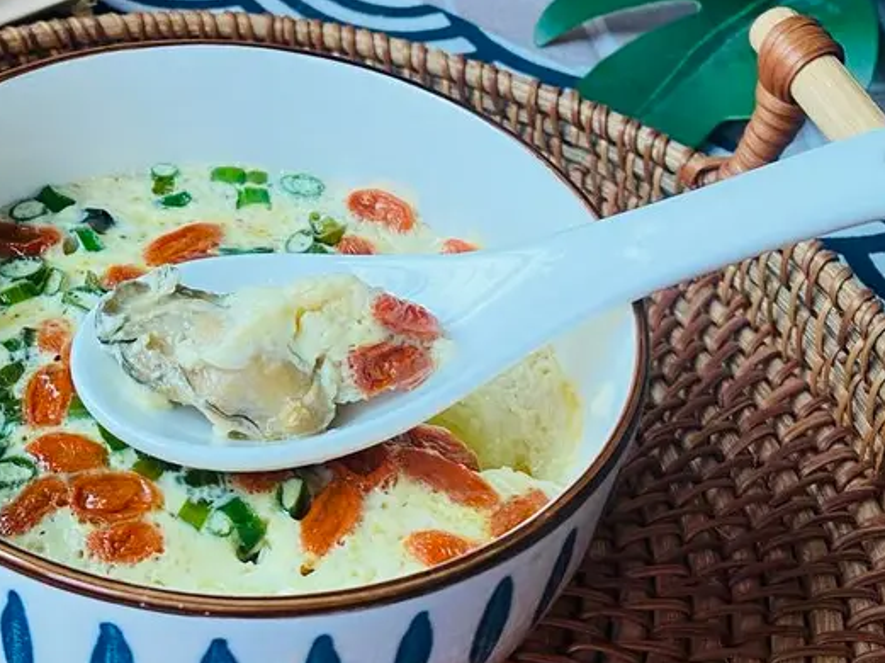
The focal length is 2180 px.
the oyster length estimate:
4.8 centimeters
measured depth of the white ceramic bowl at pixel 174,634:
32.2 centimeters
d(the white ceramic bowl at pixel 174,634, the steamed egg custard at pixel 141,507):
5.2 centimeters
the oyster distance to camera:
38.3 centimeters
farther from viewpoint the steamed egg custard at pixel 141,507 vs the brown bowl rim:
the steamed egg custard
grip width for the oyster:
2.5 centimeters
